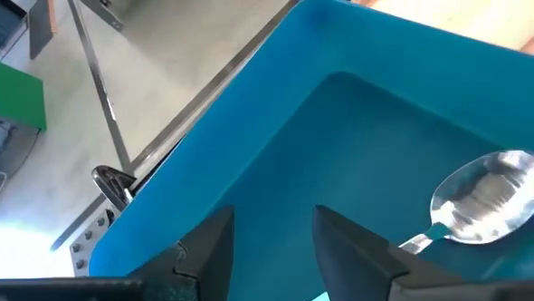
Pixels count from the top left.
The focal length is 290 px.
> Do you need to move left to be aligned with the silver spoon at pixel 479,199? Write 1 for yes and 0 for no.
0
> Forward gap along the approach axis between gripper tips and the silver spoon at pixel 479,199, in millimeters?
46mm.
